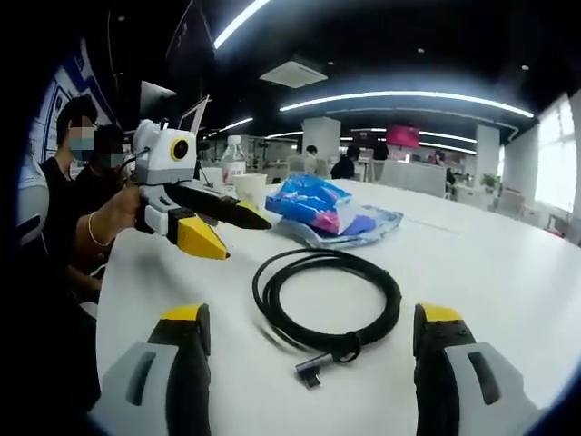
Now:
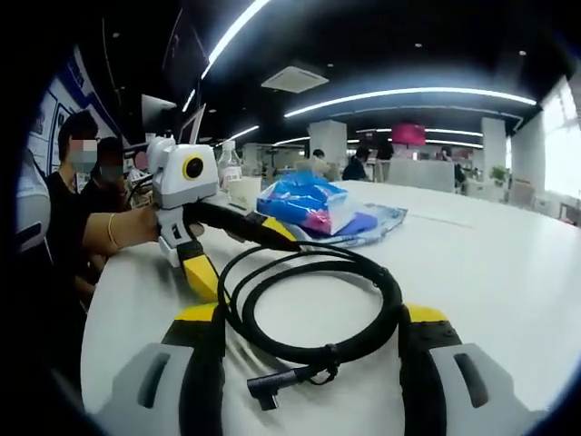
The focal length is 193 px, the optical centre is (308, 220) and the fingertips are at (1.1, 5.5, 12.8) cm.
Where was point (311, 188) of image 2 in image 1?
[318, 189]
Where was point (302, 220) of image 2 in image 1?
[311, 219]
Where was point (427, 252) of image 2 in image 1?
[421, 254]
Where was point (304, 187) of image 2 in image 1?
[311, 188]
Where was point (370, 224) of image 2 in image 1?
[370, 226]
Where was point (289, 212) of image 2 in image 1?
[298, 211]
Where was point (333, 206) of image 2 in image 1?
[340, 208]
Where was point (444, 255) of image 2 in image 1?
[436, 258]
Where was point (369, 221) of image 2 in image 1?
[368, 222]
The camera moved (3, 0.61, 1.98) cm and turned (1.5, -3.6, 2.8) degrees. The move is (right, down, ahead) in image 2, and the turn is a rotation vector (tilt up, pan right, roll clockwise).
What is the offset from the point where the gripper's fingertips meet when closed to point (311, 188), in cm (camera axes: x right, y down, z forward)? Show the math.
Match in image 1: (318, 189)
Lens distortion: small
With the camera's turn undone = (318, 189) rotated by (-1.5, 3.6, -2.8) degrees = (329, 193)
Shift in x = 329 - 311 = 18 px
Pixels from centre = 329 - 308 = 21 px
Depth = (focal length * move right - pixels from centre * move ahead) / shift = (193 * 3 - 21 * 1.98) / 18 = (579 - 41.58) / 18 = 537.42 / 18 = 29.9 cm
Right of the camera = (x - centre x) * depth / focal length = (311 - 308) * 29.9 / 193 = 0.5 cm
Down from the camera = (y - centre y) * depth / focal length = (188 - 220) * 29.9 / 193 = -5.0 cm
Offset = (right, down, depth) - fingertips = (0.5, -5.0, 29.9) - (1.1, 5.5, 12.8) = (-0.6, -10.5, 17.1) cm
Between the fingers? no
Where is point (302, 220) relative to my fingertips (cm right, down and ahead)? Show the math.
Match in image 1: (311, 219)
Lens distortion: small
With the camera's turn undone = (311, 219) rotated by (-1.5, 3.6, -2.8) degrees = (323, 224)
Shift in x = 323 - 302 = 21 px
Pixels from centre = 323 - 308 = 15 px
Depth = (focal length * move right - pixels from centre * move ahead) / shift = (193 * 3 - 15 * 1.98) / 21 = (579 - 29.7) / 21 = 549.3 / 21 = 26.2 cm
Right of the camera = (x - centre x) * depth / focal length = (302 - 308) * 26.2 / 193 = -0.8 cm
Down from the camera = (y - centre y) * depth / focal length = (220 - 220) * 26.2 / 193 = 0.0 cm
Offset = (right, down, depth) - fingertips = (-0.8, 0.0, 26.2) - (1.1, 5.5, 12.8) = (-1.9, -5.5, 13.4) cm
Between the fingers? no
